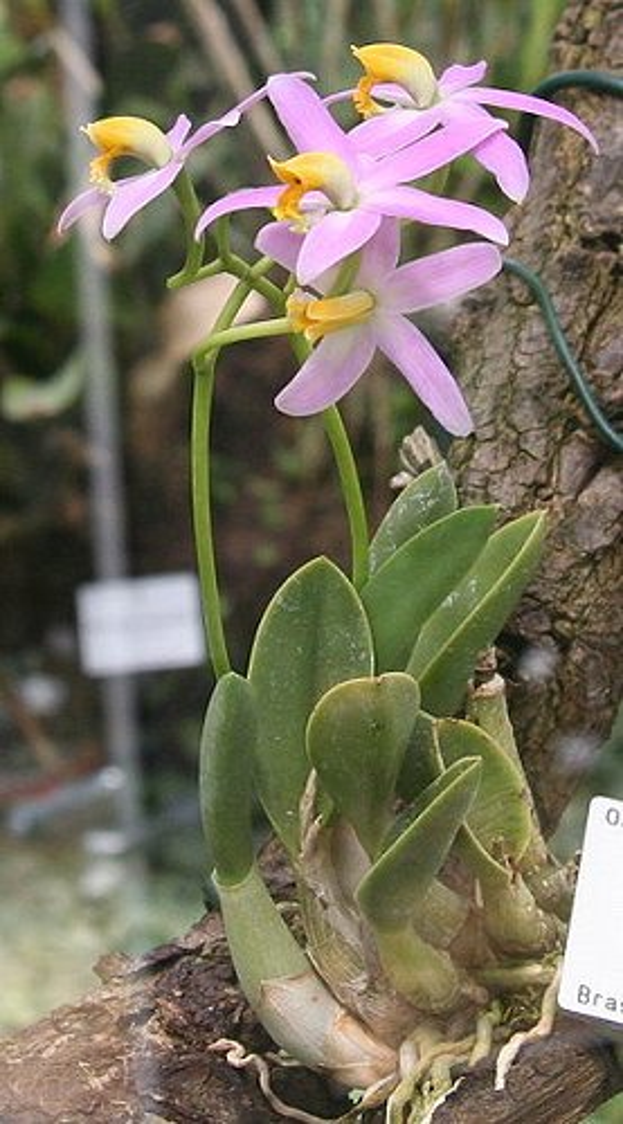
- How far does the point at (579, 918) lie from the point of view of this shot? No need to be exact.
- 474 millimetres
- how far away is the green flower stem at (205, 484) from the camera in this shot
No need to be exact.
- 480 millimetres
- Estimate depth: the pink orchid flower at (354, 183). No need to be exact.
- 447 millimetres
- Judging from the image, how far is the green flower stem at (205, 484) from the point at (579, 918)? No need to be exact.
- 110 millimetres
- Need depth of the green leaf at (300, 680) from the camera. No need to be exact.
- 467 millimetres
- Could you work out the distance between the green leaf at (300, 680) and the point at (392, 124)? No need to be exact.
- 105 millimetres
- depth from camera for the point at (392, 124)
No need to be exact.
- 458 millimetres
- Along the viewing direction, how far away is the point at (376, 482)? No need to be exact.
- 496 millimetres
